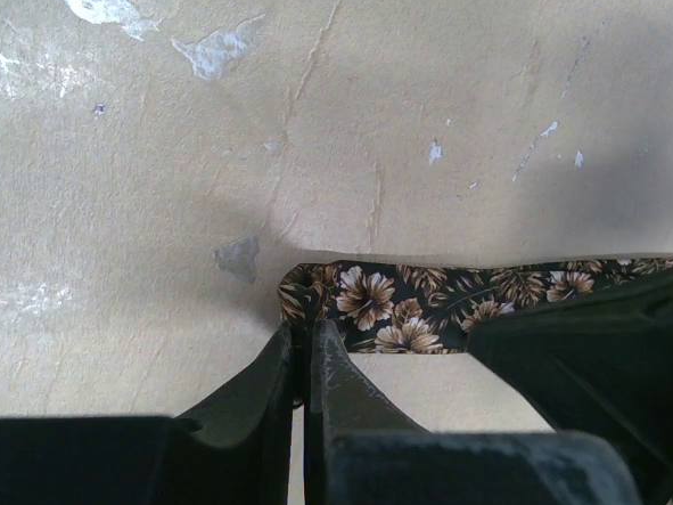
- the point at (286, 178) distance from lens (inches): 6.9
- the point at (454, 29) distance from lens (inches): 7.0
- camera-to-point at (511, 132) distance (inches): 7.8
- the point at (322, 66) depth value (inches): 6.6
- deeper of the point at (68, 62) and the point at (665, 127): point at (665, 127)
